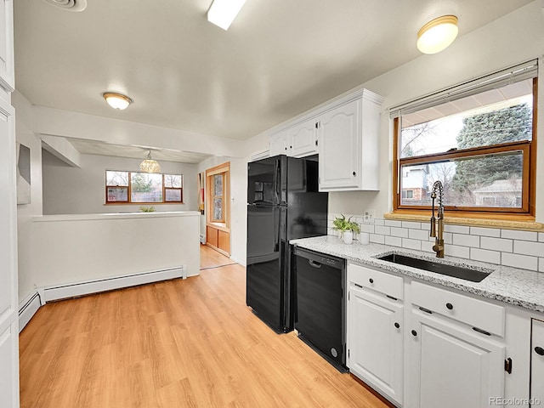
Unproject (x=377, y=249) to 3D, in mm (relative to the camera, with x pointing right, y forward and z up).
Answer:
(886, 1974, -381)

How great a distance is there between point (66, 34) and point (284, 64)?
1609 millimetres

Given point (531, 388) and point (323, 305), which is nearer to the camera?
point (531, 388)

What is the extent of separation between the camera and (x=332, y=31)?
1649 millimetres

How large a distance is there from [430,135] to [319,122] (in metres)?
0.98

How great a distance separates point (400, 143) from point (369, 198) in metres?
0.57

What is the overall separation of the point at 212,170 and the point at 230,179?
1221 mm

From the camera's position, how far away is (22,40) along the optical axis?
172 cm

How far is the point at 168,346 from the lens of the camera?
7.10ft

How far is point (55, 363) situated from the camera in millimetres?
1926

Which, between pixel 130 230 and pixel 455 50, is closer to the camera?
pixel 455 50

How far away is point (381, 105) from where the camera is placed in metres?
2.17

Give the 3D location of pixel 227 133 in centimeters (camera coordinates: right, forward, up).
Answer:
(-78, 410, 124)

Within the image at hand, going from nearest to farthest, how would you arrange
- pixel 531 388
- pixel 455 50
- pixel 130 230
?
1. pixel 531 388
2. pixel 455 50
3. pixel 130 230

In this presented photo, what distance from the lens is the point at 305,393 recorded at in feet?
5.38

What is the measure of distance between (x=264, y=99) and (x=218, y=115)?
0.82m

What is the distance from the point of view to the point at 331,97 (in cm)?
270

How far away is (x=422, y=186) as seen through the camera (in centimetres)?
200

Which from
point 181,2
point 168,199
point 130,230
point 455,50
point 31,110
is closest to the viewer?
point 181,2

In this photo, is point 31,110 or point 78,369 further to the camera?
point 31,110

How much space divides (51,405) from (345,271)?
216 cm

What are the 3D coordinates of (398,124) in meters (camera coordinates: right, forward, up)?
(1.14, 2.13, 0.72)

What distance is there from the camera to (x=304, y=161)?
8.33 ft
